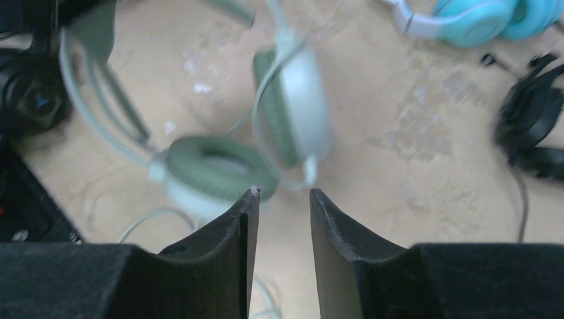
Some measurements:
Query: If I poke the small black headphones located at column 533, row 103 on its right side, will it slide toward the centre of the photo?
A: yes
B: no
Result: A
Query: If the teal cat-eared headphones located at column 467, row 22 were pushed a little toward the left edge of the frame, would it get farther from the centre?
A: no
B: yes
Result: A
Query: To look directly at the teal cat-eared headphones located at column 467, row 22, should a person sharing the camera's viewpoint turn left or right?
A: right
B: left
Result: A
